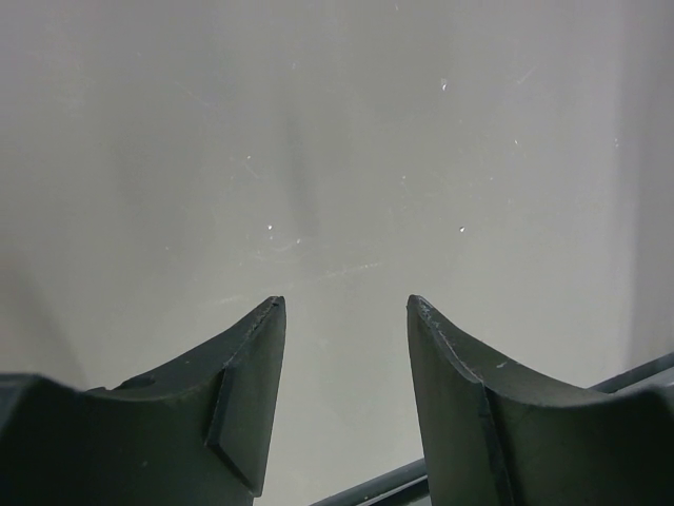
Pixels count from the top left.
how far past the spot at pixel (107, 61) is the spot at pixel (281, 448), depth-wise
Give it in centimetres. -> roughly 8.9 cm
